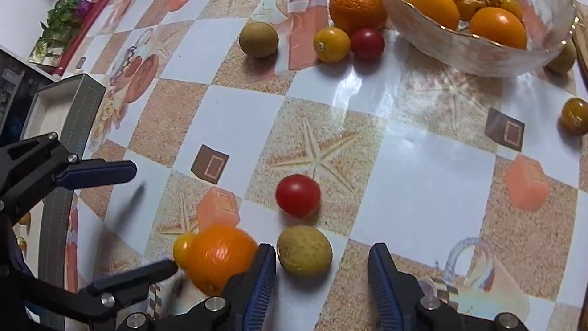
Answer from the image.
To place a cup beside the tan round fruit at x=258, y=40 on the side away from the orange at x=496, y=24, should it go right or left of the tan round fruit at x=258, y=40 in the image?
left
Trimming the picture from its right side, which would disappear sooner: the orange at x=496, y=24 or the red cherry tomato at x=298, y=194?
the orange
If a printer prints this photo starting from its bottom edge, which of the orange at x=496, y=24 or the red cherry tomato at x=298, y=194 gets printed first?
the red cherry tomato
